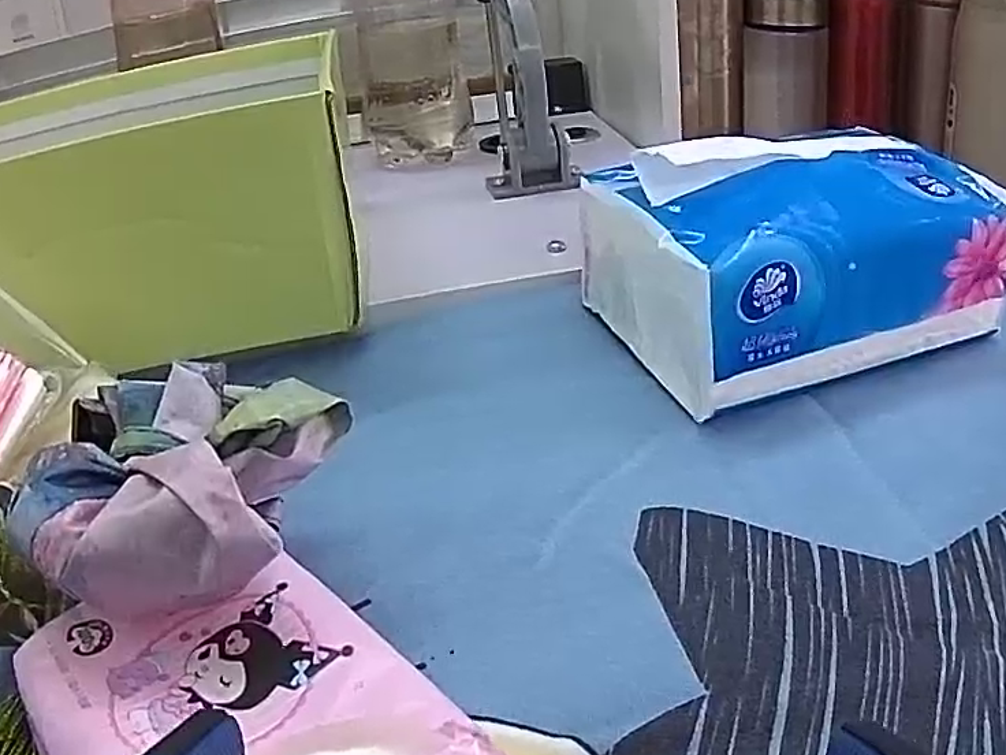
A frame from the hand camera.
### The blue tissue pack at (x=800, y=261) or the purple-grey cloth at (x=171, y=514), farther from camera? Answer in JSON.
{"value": "blue tissue pack"}

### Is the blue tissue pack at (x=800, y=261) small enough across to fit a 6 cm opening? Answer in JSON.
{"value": false}

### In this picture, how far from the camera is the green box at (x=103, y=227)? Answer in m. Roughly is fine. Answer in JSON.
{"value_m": 0.32}

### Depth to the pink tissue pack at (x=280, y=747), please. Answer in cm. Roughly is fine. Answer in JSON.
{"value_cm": 18}

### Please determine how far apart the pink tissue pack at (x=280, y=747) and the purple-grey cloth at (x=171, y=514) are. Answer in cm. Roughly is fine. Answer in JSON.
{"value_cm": 5}

